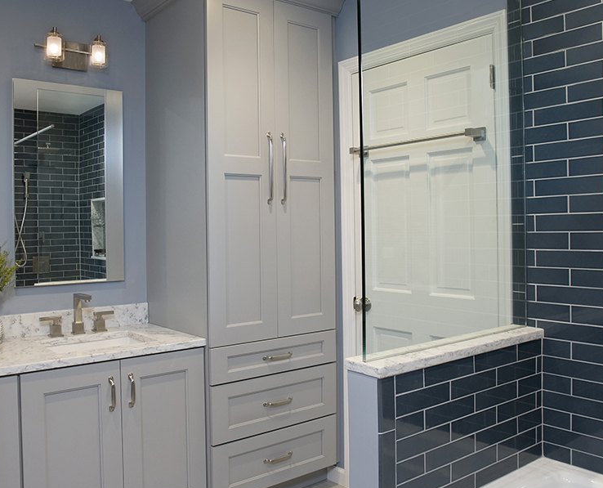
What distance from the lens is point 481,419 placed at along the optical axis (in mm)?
2187

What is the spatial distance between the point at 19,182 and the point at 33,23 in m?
0.82

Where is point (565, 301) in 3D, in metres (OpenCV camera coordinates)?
(1.02, 0.22, 2.48)

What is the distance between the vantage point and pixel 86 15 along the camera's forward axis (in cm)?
303

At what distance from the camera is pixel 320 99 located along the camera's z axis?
10.8 feet

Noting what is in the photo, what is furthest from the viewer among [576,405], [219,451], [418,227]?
[219,451]

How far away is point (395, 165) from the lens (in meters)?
2.00

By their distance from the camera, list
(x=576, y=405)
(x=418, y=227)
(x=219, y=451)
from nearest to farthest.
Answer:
(x=418, y=227) → (x=576, y=405) → (x=219, y=451)

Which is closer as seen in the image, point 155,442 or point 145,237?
point 155,442

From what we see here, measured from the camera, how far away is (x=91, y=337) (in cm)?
293

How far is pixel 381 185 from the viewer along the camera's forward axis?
199cm

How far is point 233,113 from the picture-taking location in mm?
2901

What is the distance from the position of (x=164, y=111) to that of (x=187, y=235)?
0.70 m

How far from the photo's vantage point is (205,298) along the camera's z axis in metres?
2.84

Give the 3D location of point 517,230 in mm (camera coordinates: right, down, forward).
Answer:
(865, -55, 2547)

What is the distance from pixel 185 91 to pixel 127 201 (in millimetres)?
705

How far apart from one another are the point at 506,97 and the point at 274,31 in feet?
4.07

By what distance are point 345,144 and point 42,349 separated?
1903 mm

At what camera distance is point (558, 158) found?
8.08 ft

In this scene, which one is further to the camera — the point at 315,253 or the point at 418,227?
the point at 315,253

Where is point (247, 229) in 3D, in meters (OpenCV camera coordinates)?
(-0.27, -0.07, 2.97)

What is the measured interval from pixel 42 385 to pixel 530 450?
6.34 ft
